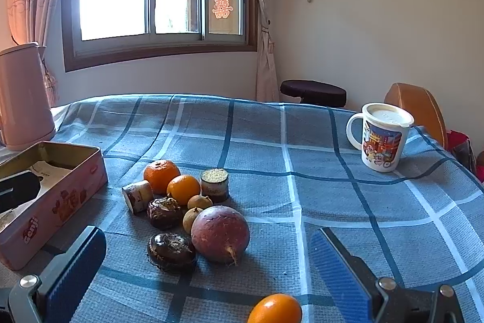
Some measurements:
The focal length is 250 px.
Say right or left: which way should the pink kettle at (26, 122) move to be centred horizontally in this photo?
=> Right
Which way does the small orange citrus fruit at (274, 319) need to move relative to the camera to reach the pink kettle at (26, 122), farther or closer?
=> Farther
In the photo, does the pink kettle at (26, 122) lie right or left of the dark round fruit at (171, 252)?
=> Left
